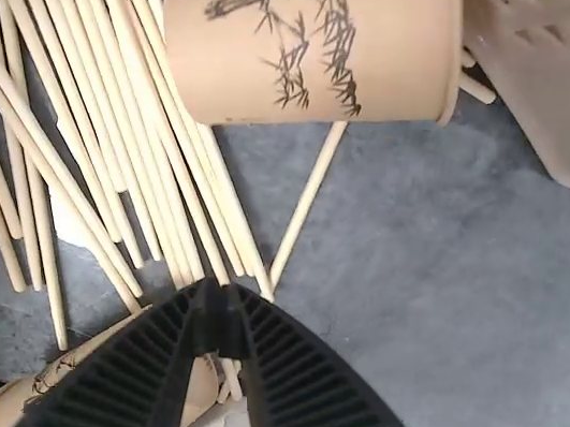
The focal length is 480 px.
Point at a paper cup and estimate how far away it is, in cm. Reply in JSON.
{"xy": [276, 39], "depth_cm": 14.9}
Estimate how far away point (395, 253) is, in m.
0.240
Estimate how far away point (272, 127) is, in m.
0.221
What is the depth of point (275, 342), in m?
0.106
